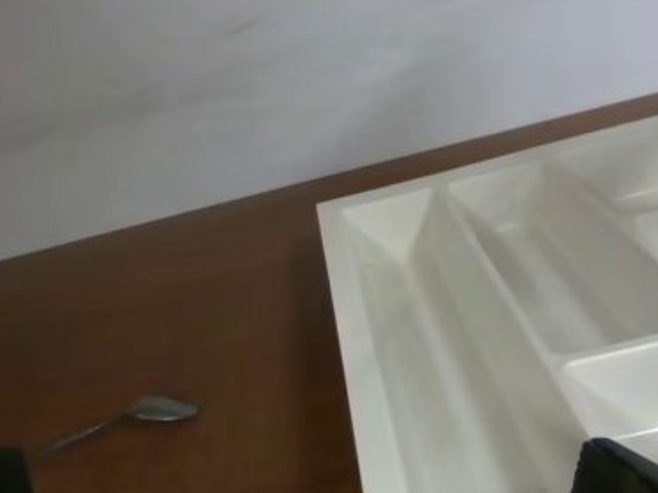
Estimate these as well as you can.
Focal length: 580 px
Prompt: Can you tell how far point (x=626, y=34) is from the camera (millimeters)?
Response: 575

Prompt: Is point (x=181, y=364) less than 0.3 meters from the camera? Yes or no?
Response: no

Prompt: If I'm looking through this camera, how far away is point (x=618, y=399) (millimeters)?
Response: 268

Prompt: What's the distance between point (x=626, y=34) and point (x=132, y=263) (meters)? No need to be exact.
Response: 0.53

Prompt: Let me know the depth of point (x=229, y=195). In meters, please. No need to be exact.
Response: 0.61

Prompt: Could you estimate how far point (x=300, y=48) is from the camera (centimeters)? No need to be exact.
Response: 55

